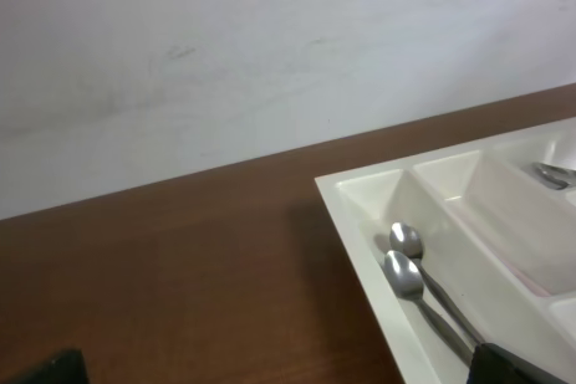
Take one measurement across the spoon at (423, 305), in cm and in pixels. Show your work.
True size ≈ 9.4 cm
Endpoints: (387, 252), (454, 352)
Size in pixels = sqrt((454 - 387)^2 + (352 - 252)^2) = 120 px
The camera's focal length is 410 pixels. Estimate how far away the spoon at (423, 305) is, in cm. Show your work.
Depth = focal length * true size / size in pixels = 410 * 9.4 / 120 = 32.1 cm
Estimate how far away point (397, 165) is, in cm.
41.3
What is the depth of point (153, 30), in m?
0.52
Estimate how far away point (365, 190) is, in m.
0.41
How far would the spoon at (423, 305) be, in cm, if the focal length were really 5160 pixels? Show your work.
Depth = focal length * true size / size in pixels = 5160 * 9.4 / 120 = 404.2 cm
